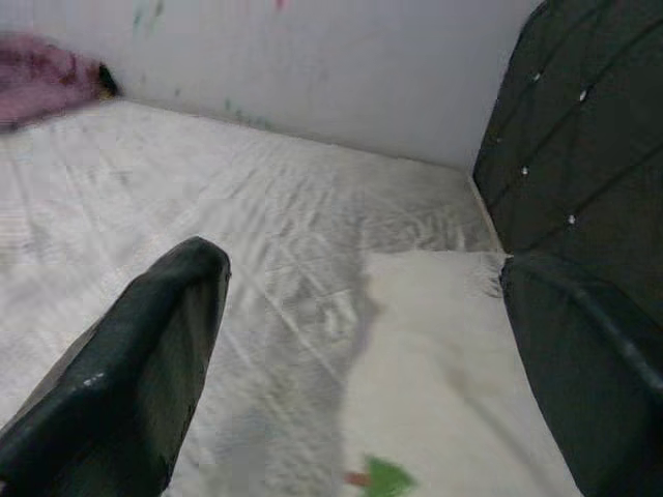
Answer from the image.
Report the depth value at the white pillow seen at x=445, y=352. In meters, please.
It's about 0.407 meters away.

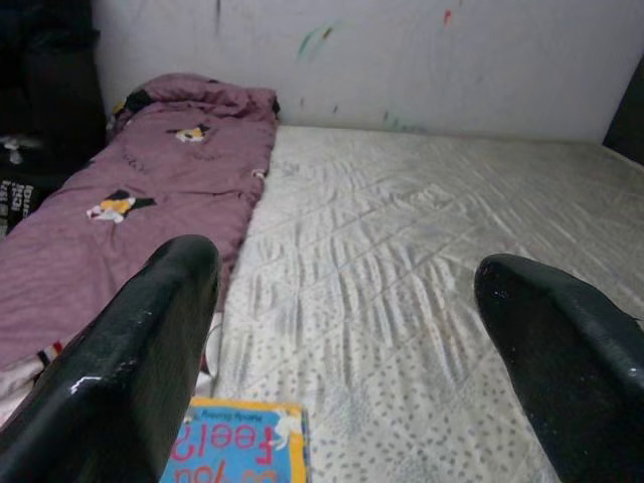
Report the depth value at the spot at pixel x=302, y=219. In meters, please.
It's about 0.890 meters away.

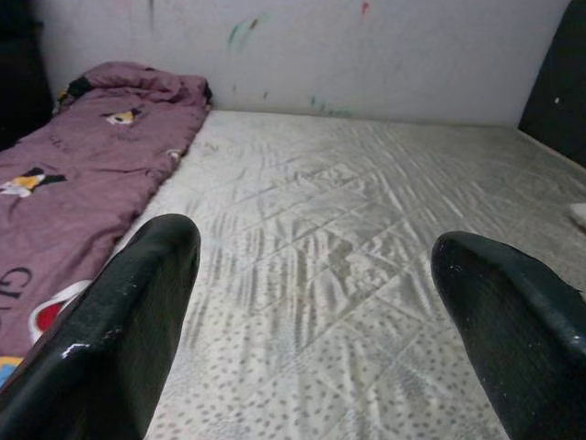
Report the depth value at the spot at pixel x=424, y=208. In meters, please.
It's about 0.904 meters away.

